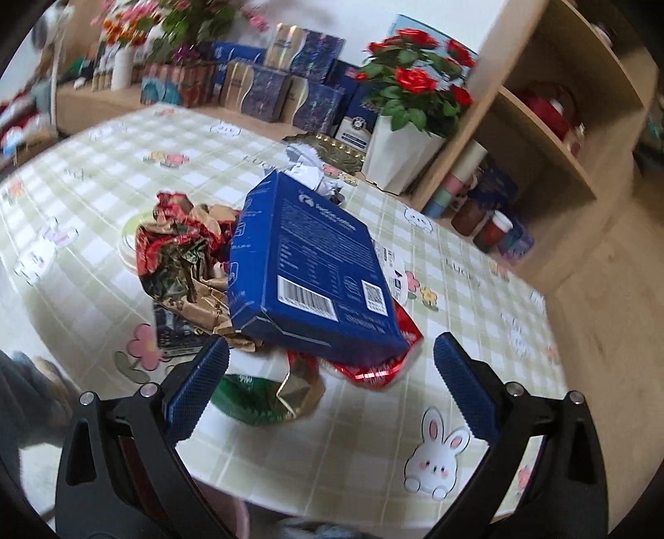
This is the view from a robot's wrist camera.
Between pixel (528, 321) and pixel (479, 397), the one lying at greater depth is pixel (528, 321).
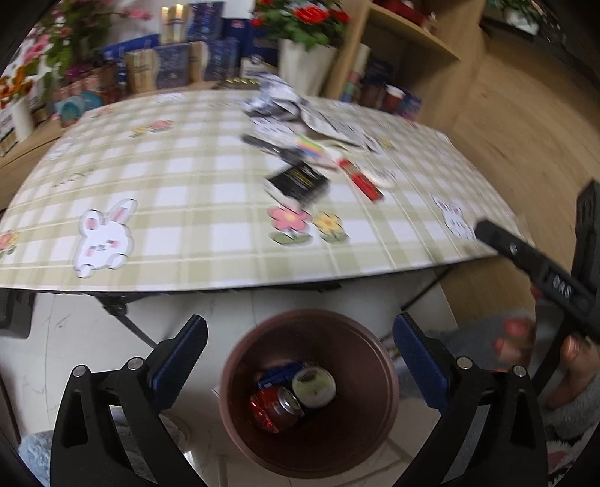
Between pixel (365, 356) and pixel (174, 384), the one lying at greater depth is pixel (365, 356).
